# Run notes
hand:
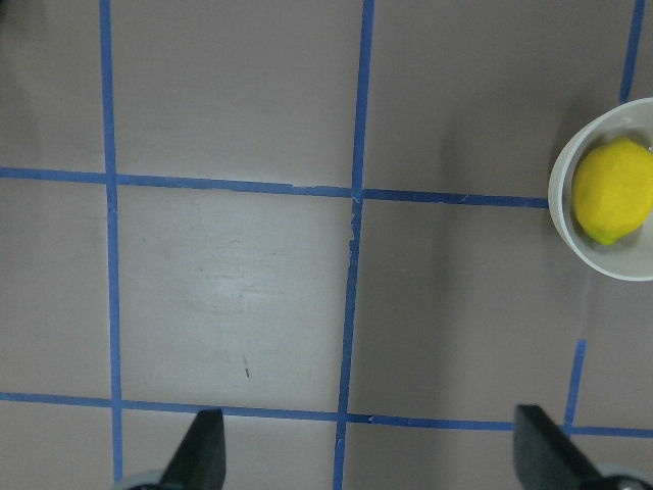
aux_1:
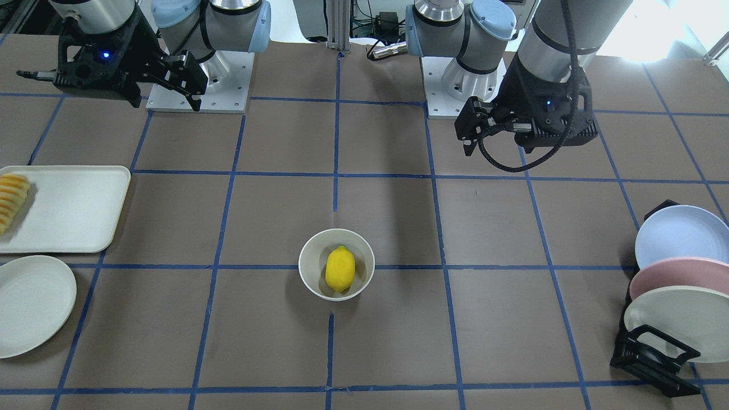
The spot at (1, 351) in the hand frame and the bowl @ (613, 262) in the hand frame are 24.0 in apart.
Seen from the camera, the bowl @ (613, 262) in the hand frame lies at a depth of 16.7 in.
